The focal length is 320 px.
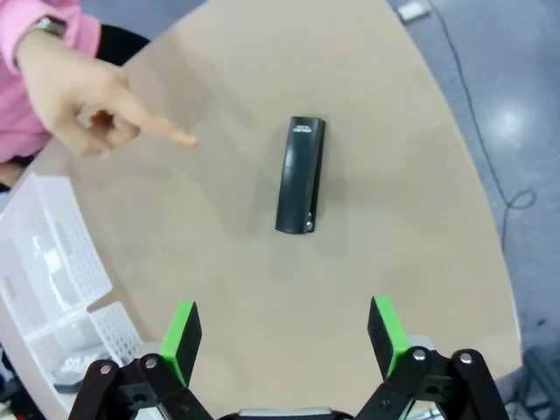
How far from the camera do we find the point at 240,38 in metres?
0.325

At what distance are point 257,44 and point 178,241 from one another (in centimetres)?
25.6

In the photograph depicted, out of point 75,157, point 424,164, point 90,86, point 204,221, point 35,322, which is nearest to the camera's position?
point 90,86

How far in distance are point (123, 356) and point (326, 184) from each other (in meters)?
0.361

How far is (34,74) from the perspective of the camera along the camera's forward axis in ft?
0.610

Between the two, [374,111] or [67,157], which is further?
[67,157]

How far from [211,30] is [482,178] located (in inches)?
46.23

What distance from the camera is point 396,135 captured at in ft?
0.987

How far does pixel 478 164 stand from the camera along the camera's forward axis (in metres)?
1.087

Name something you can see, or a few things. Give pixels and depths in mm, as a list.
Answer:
- stapler [300,175]: 285 mm
- table [410,218]: 311 mm

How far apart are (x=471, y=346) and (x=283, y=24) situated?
0.436 m

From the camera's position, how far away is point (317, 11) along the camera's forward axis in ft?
0.979

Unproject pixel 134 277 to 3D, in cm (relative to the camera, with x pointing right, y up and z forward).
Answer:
(-21.0, -8.8, 41.7)

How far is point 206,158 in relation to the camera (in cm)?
35.8

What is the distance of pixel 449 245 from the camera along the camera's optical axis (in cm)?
30.4

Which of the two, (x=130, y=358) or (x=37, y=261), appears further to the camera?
(x=37, y=261)

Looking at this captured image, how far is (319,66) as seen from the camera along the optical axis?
0.309 metres

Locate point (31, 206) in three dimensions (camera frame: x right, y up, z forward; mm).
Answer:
(-427, 17, 426)
